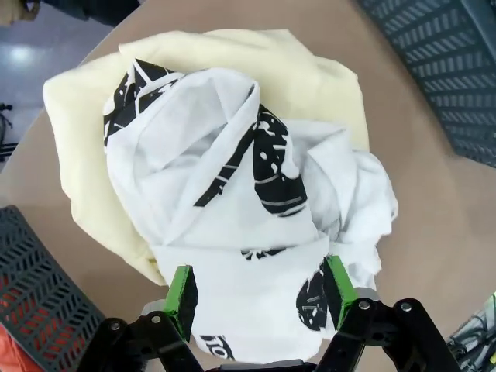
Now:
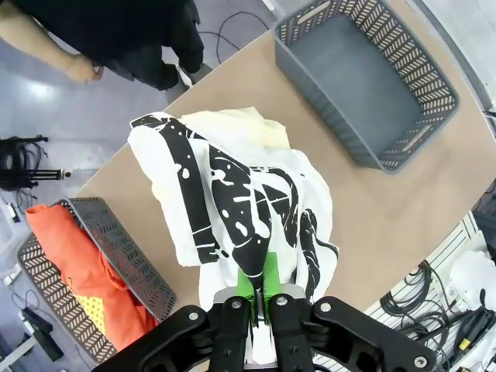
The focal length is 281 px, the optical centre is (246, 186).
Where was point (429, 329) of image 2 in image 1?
[466, 347]
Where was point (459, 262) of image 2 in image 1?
out of view
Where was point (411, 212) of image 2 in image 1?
out of view
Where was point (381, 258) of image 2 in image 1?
[457, 294]
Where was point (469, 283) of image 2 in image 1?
out of view
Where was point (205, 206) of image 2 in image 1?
moved
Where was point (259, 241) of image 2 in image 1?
moved
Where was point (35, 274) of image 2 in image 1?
out of view
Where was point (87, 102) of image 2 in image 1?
[54, 60]
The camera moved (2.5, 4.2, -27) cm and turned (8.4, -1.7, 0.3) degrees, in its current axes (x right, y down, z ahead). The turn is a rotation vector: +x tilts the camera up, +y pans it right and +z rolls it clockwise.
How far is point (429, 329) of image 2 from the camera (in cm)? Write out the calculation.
Match in image 1: (466, 347)
Lens distortion: too large to triangulate
Estimated depth ≈ 67.4 cm
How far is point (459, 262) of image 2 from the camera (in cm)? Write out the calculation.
Match in image 1: out of view, so can't triangulate
Estimated depth ≈ 64.3 cm
